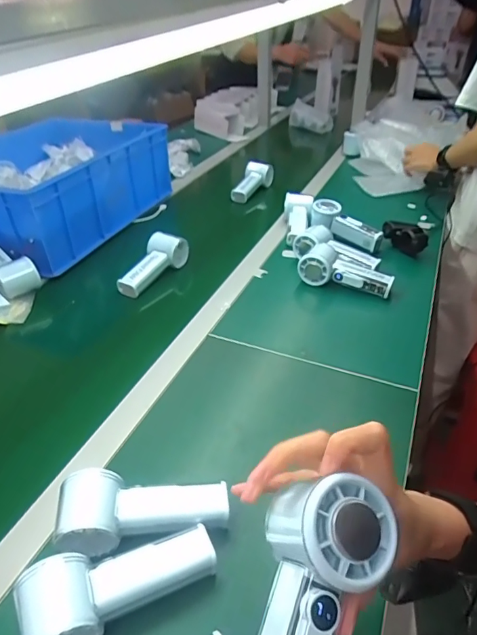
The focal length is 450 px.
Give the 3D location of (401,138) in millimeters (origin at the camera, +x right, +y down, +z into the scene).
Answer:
(429, -471, 1181)

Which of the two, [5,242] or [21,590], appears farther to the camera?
[5,242]

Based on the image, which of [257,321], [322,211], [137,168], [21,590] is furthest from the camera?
[137,168]

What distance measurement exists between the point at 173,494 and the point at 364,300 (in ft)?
1.525

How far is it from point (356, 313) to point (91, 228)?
0.538 meters

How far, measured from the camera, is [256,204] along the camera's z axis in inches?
49.77

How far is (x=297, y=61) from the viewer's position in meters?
2.071

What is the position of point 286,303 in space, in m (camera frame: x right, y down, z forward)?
(0.083, -0.024, 0.778)

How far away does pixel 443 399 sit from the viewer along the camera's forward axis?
1153 millimetres

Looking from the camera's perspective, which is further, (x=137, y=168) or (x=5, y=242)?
(x=137, y=168)

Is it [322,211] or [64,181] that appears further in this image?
[322,211]

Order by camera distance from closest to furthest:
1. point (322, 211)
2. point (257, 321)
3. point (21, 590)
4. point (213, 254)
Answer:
point (21, 590) < point (257, 321) < point (322, 211) < point (213, 254)

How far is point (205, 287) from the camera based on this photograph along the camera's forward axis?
1421 millimetres

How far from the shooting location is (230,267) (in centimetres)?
140.9

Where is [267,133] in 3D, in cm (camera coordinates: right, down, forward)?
(11.3, -70.5, 171.6)

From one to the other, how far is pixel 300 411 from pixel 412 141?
0.974 meters

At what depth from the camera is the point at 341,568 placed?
0.760 ft

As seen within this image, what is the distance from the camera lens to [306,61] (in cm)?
205.9

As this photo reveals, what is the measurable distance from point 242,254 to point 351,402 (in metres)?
0.855

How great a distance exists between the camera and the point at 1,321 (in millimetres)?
711

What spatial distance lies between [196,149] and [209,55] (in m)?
0.718

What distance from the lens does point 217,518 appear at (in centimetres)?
40.7

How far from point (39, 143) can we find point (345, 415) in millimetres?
1043
